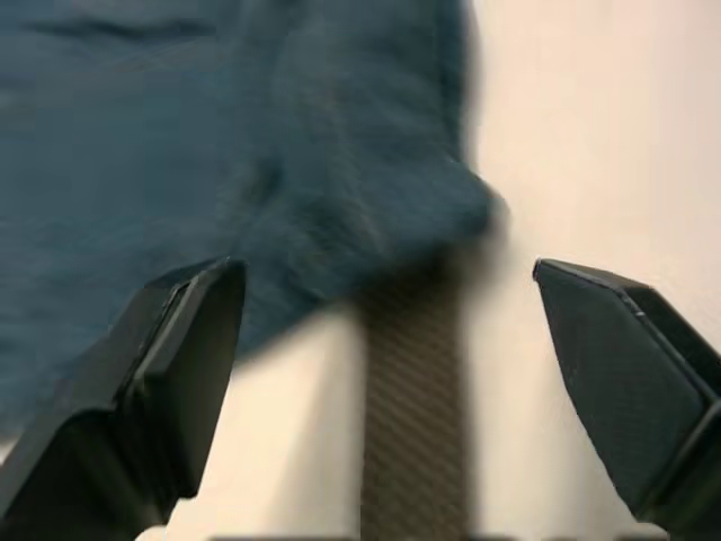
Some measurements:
Q1. Looking at this photo, what's the depth of point (x=577, y=502)?
[A] 0.9 cm
[B] 9.2 cm
[C] 4.3 cm
[D] 2.0 cm
A1. [B] 9.2 cm

Q2. Along the viewing direction, how far away is point (x=150, y=482)?
[A] 23.8 cm
[B] 6.4 cm
[C] 9.9 cm
[D] 15.3 cm
A2. [B] 6.4 cm

Q3. Could you work out the distance between point (x=577, y=502) and the strap at (x=410, y=438)?
[A] 3.8 cm
[B] 17.6 cm
[C] 38.0 cm
[D] 8.2 cm
A3. [A] 3.8 cm

Q4. Quick one: depth of point (x=332, y=374)?
[A] 108.7 cm
[B] 24.9 cm
[C] 52.0 cm
[D] 11.9 cm
A4. [D] 11.9 cm

Q5. What distance is the strap at (x=410, y=438) from the camera at?
[A] 7.2 cm
[B] 10.9 cm
A5. [B] 10.9 cm

Q6. From where this photo was taken, how far away is point (x=550, y=452)?
[A] 2.1 cm
[B] 9.7 cm
[C] 1.0 cm
[D] 4.5 cm
A6. [B] 9.7 cm

Q7. ok so point (x=472, y=504) and point (x=131, y=32), which one is further away from the camera in this shot
[A] point (x=472, y=504)
[B] point (x=131, y=32)
A7. [B] point (x=131, y=32)

